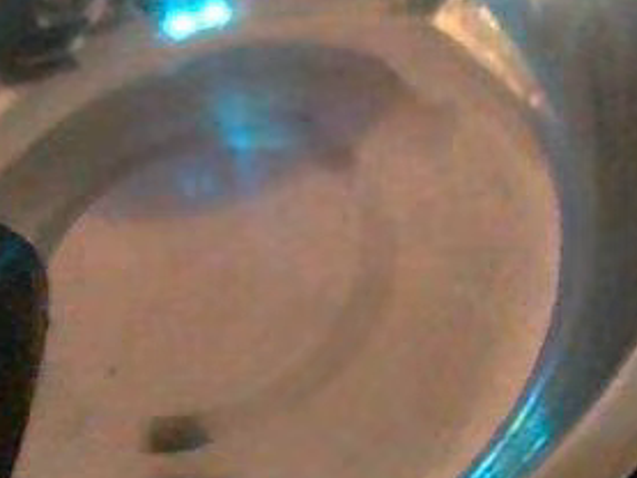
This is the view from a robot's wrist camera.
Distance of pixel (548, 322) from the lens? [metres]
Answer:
About 0.116 m from the camera.
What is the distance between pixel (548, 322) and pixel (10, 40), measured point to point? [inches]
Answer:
The distance is about 4.5 in.
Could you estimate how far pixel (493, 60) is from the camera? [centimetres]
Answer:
It's roughly 14.0 cm from the lens.
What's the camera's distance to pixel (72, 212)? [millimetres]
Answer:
165 mm.
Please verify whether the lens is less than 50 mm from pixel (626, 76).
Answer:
no
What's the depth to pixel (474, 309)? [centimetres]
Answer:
Roughly 12.2 cm.
